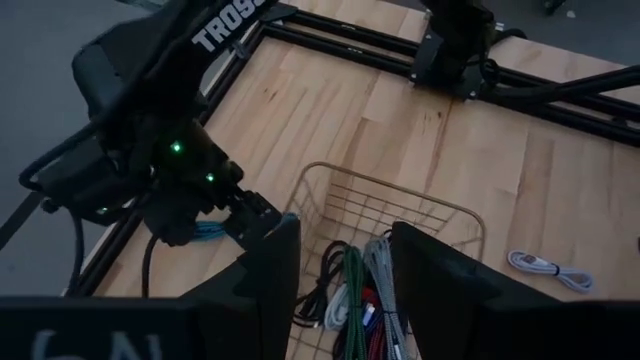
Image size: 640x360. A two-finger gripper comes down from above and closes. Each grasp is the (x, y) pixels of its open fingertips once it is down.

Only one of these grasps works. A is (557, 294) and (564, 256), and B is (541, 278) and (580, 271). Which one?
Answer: A

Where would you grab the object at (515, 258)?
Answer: [[549, 284], [551, 259]]

